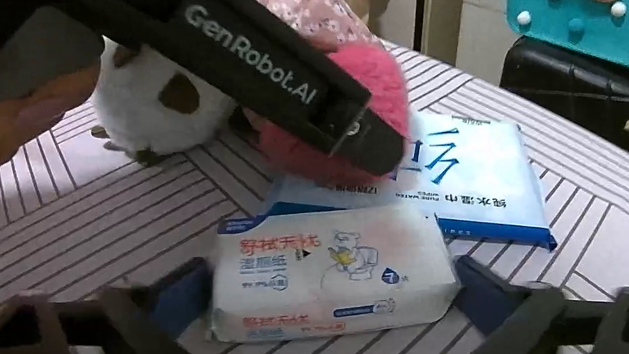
- What's your best estimate of how long the white tissue pack at pixel (324, 273) is? Tell me briefly.
- 7.8 centimetres, roughly.
- What's the range from the camera to the white tissue pack at pixel (324, 273)? Tell me briefly.
- Approximately 13.6 centimetres.
- What's the distance from my viewpoint to the red plush ball? Tell me briefly.
- Depth: 17.0 centimetres.
- What's the straight distance from the white tissue pack at pixel (324, 273) over to the red plush ball at pixel (366, 62)? Tell me briefly.
- They're about 8.4 centimetres apart.
